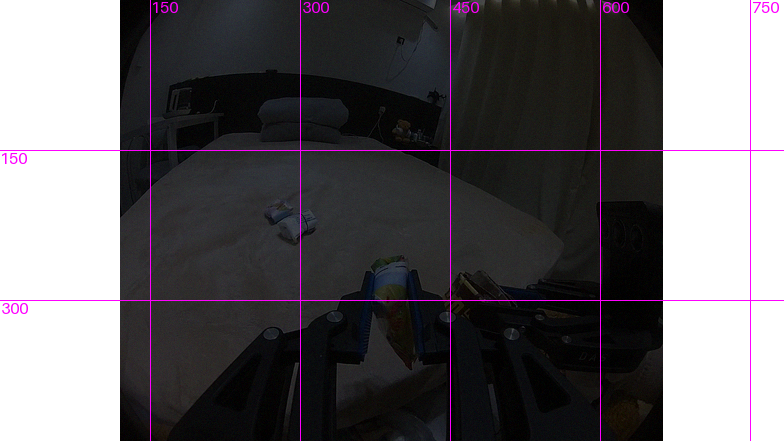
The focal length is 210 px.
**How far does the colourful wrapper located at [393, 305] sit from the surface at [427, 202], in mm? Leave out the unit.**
537

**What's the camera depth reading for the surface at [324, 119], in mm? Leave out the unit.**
1336

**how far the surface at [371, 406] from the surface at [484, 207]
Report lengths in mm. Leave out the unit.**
685

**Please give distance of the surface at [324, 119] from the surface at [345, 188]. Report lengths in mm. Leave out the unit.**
1086

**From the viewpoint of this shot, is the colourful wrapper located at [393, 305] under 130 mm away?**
yes

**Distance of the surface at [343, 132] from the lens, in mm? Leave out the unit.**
1867

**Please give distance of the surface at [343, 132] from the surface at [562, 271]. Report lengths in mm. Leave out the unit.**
2174

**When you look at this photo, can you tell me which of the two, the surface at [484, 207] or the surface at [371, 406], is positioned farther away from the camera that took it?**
surface at [484, 207]

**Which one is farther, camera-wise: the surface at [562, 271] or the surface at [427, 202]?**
surface at [562, 271]

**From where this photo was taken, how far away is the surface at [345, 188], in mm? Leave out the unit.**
572

